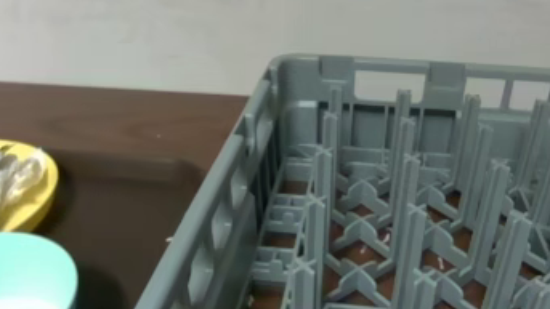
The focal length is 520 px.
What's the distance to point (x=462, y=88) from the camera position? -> 439 mm, roughly.
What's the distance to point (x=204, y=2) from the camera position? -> 588 mm, roughly.
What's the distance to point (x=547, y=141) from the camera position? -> 429 mm, roughly.
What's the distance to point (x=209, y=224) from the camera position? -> 255 mm, roughly.
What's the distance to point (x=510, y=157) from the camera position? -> 442 mm, roughly.
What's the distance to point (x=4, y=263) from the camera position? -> 319 mm, roughly.
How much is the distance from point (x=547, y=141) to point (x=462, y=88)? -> It's about 86 mm.
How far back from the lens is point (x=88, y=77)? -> Maybe 655 mm.
